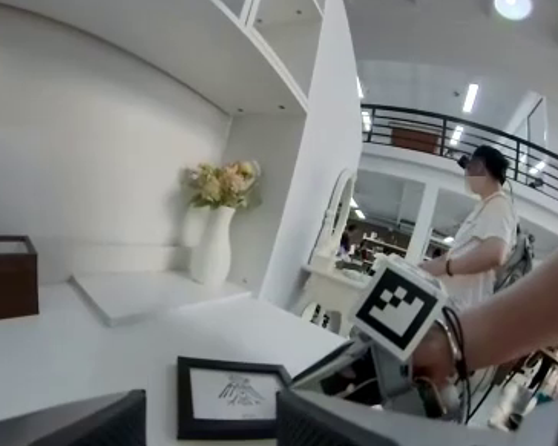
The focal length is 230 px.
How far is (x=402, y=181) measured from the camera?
4.279m

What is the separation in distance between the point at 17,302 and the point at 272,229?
54.7 cm

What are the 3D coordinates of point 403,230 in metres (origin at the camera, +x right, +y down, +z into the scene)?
(2.977, 0.091, 5.508)

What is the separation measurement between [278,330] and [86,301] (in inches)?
14.59

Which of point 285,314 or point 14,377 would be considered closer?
point 14,377

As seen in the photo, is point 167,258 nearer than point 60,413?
No

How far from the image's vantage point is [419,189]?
14.075 ft

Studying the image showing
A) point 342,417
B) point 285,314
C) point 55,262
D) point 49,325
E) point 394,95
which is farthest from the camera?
point 394,95

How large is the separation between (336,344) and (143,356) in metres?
0.390

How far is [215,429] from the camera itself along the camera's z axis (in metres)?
0.153

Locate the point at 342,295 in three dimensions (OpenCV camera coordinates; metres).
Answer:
(0.441, 0.467, 1.528)

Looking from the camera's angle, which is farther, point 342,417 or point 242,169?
point 242,169

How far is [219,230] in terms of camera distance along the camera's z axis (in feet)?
1.806

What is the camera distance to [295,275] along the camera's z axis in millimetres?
1486

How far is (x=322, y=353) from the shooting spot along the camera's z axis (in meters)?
0.399

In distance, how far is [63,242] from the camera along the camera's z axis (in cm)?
32.4

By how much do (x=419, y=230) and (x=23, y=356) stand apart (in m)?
4.386

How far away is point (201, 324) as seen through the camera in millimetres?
358

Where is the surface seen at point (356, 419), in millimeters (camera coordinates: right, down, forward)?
(34, 71, 69)

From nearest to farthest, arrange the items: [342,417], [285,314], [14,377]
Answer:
[342,417]
[14,377]
[285,314]

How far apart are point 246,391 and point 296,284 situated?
1.352 meters

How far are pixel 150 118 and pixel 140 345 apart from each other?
483 millimetres

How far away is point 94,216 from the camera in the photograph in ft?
1.260
